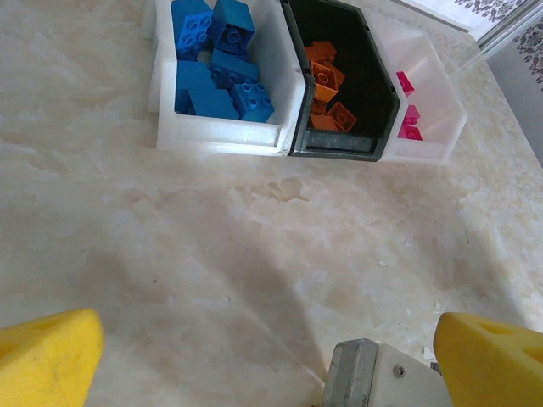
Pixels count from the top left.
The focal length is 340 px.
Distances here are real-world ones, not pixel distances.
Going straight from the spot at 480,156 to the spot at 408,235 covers 26.9 cm.
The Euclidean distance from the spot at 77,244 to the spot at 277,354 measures 17.1 cm.
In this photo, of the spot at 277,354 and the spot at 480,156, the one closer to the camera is the spot at 277,354.
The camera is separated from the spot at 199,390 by 23.0 cm.
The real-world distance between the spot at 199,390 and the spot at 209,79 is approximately 25.5 cm.
